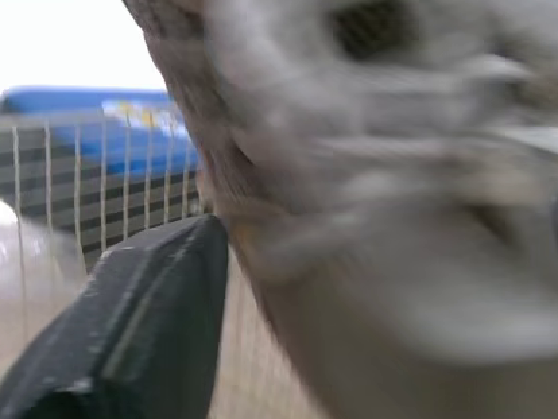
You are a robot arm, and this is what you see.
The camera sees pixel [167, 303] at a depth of 7.2 centimetres.
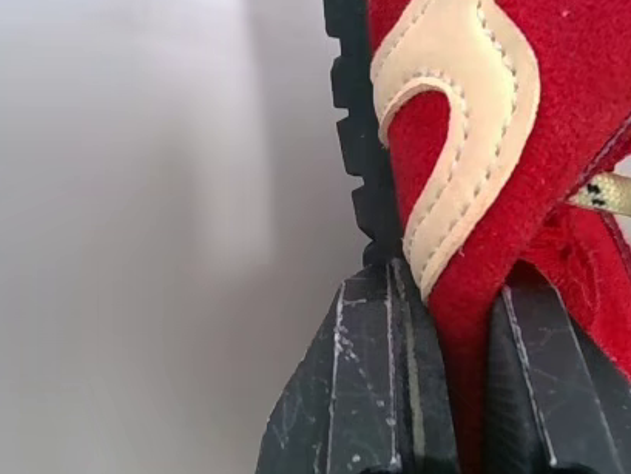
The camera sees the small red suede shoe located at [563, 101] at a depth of 7.0 centimetres.
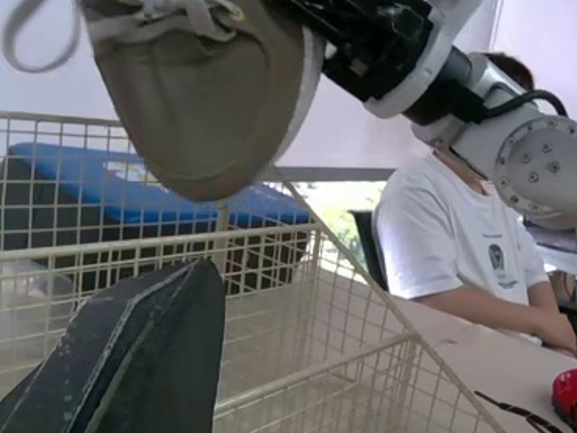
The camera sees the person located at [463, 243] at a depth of 99.2 centimetres.
